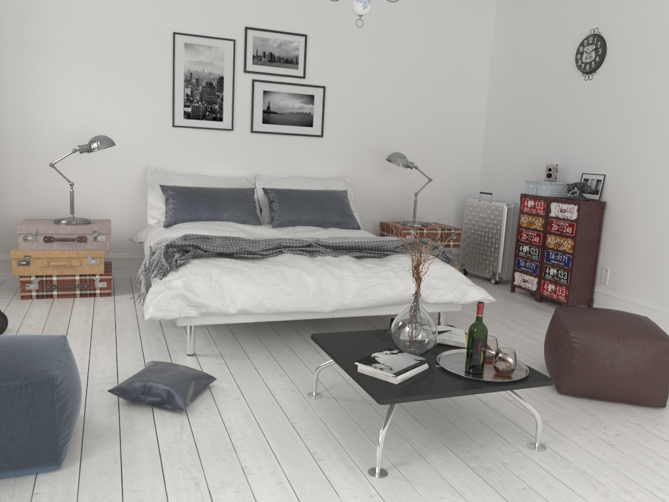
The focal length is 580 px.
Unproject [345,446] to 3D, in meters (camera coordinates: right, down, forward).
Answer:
(0.05, 0.82, 2.44)

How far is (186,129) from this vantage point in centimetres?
527

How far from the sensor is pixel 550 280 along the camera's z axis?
5049 millimetres

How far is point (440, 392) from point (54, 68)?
427cm

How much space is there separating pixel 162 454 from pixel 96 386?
805 millimetres

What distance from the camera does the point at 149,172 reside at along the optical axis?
510cm

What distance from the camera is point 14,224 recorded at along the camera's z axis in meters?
4.92

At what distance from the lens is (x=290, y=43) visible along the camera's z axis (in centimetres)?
547

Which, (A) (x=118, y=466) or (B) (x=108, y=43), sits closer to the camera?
(A) (x=118, y=466)

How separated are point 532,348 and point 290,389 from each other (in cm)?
178

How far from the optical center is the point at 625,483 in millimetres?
2268

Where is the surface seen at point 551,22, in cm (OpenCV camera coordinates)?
(201, -212, 541)

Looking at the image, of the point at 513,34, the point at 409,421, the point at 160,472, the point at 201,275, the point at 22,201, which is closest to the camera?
the point at 160,472

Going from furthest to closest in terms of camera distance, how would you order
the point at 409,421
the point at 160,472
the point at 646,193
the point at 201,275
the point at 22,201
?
the point at 22,201
the point at 646,193
the point at 201,275
the point at 409,421
the point at 160,472

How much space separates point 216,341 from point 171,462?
1.45m

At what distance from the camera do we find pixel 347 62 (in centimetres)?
570

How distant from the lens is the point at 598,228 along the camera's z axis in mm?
4835

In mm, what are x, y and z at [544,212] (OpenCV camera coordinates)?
(1842, -337, 5109)

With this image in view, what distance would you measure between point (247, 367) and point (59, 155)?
2896 millimetres

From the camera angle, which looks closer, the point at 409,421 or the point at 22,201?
the point at 409,421

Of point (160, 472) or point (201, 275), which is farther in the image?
point (201, 275)

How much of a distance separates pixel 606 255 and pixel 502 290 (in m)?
1.04

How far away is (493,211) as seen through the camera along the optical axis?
5.81m
